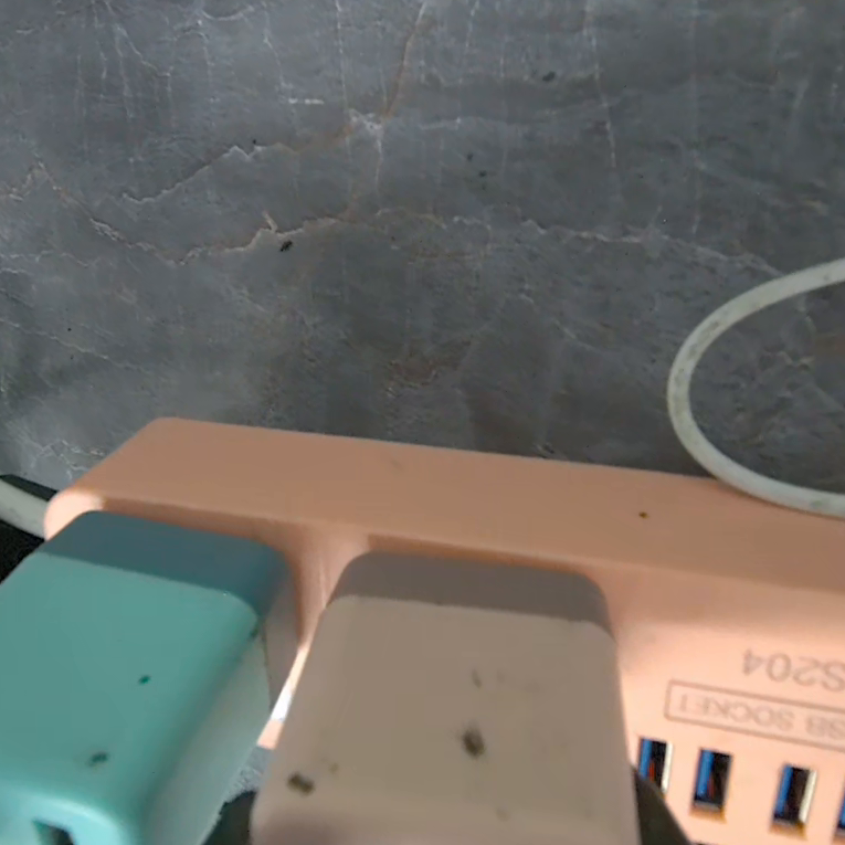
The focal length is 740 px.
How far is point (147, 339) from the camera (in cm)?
23.4
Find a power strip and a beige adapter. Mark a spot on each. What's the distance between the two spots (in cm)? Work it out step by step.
Power strip: pixel (811, 642), depth ≈ 11.1 cm
Beige adapter: pixel (443, 831), depth ≈ 7.3 cm
Offset across the image ≈ 5.5 cm
Depth offset = 11.1 − 7.3 = 3.8 cm
Total distance = √(offset across the image² + depth offset²) = √(5.5² + 3.8²) = 6.7 cm
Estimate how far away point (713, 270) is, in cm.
14.6
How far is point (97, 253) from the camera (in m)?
0.239
